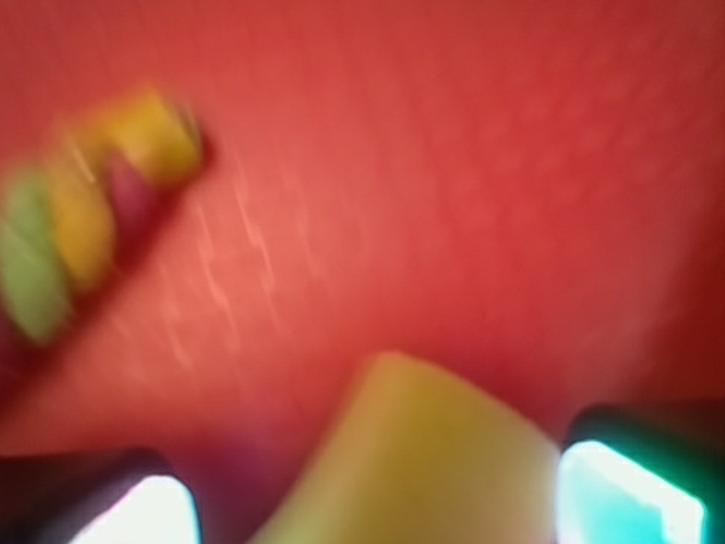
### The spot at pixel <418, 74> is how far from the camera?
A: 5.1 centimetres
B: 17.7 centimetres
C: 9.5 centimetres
C

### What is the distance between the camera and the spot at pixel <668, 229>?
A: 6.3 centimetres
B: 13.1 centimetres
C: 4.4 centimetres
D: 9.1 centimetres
D

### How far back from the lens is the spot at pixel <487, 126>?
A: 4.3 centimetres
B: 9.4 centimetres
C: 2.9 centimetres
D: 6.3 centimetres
B

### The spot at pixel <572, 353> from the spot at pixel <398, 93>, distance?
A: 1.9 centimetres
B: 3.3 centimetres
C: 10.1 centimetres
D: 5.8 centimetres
D

